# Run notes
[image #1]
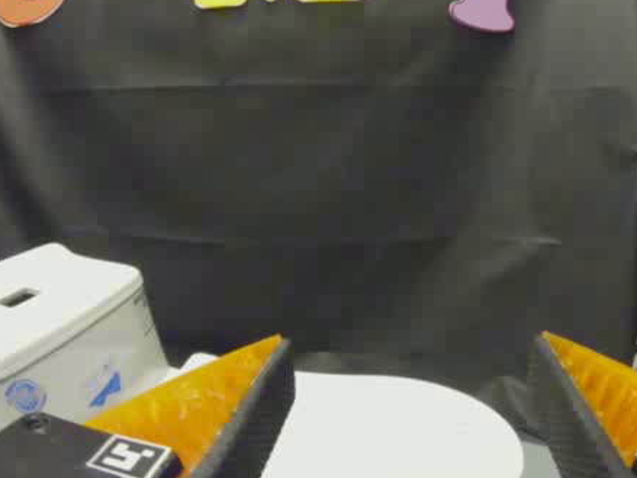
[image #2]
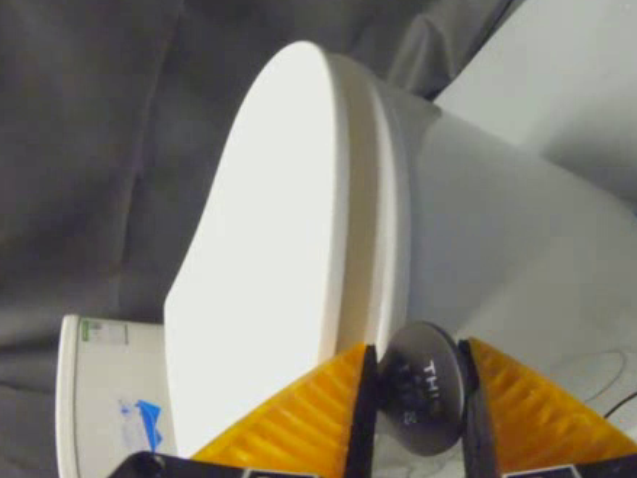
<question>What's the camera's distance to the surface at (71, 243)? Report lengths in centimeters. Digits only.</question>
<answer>108.7</answer>
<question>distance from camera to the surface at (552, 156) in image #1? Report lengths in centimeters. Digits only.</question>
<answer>96.7</answer>
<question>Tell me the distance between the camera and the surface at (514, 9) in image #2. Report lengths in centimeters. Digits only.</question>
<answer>76.8</answer>
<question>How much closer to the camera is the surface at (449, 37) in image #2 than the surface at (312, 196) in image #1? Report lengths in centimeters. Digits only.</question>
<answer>20.5</answer>
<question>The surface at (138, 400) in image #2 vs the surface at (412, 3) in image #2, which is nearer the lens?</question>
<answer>surface at (138, 400) in image #2</answer>
